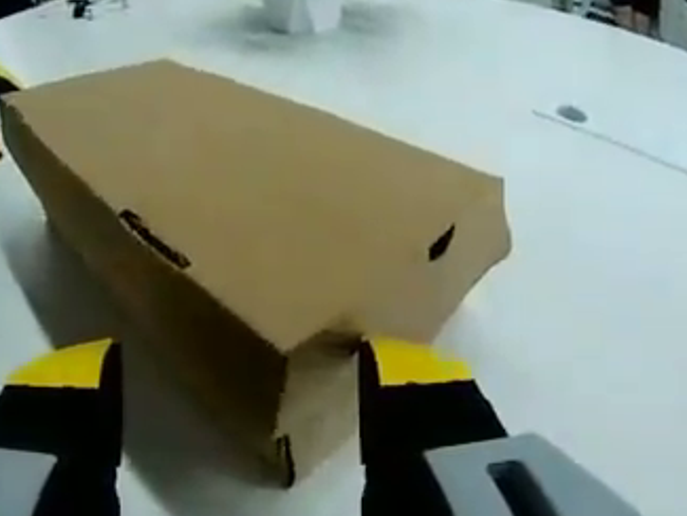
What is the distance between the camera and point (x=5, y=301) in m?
0.247
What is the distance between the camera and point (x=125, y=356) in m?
0.234
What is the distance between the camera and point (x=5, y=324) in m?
0.234
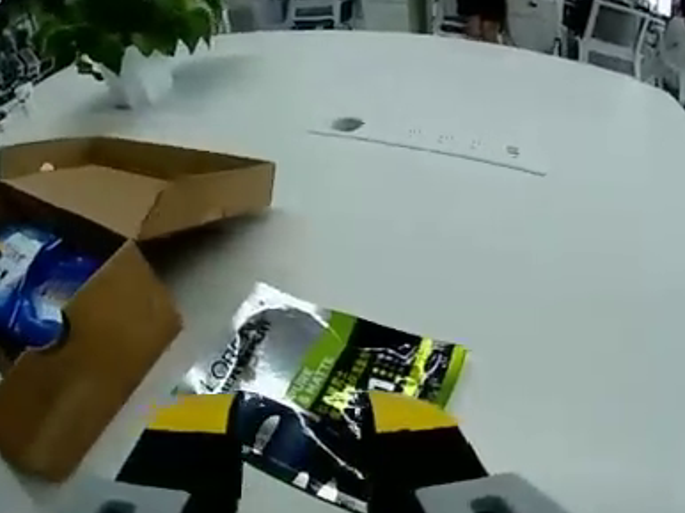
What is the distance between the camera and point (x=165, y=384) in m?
0.225
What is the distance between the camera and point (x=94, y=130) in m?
0.562
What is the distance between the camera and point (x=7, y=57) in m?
3.351
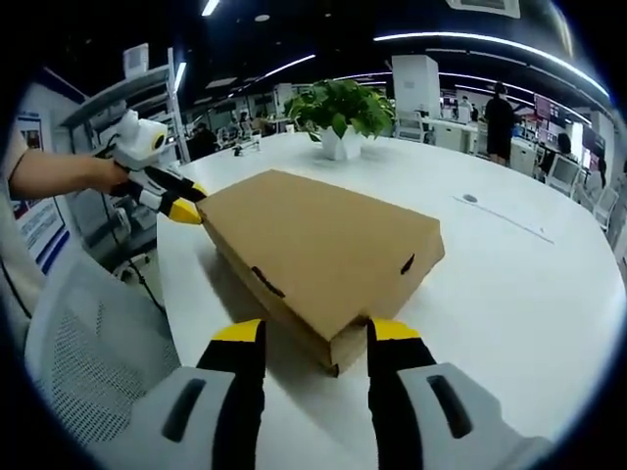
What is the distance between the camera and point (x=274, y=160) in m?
0.827
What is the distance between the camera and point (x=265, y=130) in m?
5.159
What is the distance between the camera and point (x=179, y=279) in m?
0.276
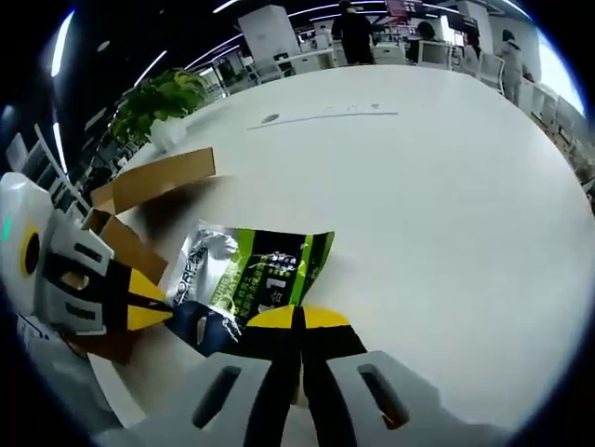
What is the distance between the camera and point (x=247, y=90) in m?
0.815
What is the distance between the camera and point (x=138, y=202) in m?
0.152
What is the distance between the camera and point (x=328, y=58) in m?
2.248
